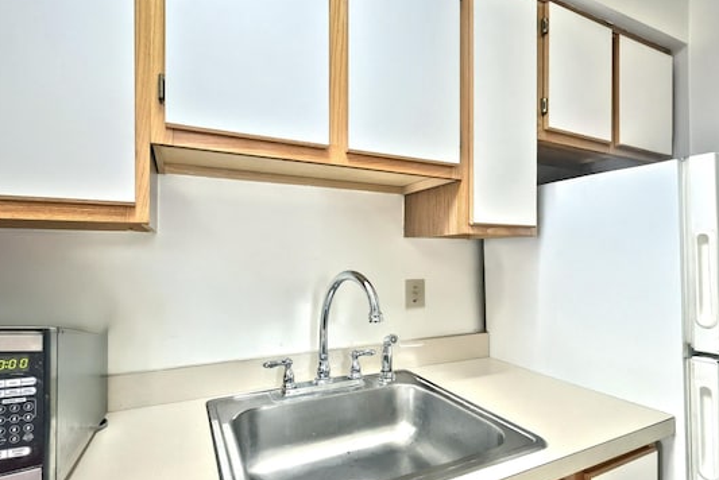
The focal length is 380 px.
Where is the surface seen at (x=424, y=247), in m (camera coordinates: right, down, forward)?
(0.25, 0.03, 1.48)

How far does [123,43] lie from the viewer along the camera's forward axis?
2.59ft

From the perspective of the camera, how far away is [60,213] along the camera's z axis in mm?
750

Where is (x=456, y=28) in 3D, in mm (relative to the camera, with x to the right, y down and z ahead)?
(284, -615, 1147)

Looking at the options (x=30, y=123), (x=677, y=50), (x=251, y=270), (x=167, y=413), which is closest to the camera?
(x=30, y=123)

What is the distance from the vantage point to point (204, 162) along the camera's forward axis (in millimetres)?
1068

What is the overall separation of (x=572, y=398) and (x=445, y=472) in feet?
2.02

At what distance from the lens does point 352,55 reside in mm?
1006

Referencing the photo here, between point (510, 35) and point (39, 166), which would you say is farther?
point (510, 35)

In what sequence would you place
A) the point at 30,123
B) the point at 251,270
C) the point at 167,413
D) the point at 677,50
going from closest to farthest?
the point at 30,123, the point at 167,413, the point at 251,270, the point at 677,50

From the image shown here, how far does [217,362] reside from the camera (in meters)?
1.14

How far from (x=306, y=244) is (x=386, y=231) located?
0.31 m

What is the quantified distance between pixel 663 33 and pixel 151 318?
7.31ft

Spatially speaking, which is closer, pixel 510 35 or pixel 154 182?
pixel 154 182

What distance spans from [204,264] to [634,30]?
1908mm

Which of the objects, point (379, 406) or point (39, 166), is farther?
point (379, 406)

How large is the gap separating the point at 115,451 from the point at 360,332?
30.3 inches

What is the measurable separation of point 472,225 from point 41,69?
1075 mm

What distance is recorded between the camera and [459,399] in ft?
3.59

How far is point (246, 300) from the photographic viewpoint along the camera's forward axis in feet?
3.89

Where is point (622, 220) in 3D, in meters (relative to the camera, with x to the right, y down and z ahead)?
(0.76, -0.05, 1.11)

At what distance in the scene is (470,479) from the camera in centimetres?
71

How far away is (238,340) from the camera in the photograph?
1169 mm
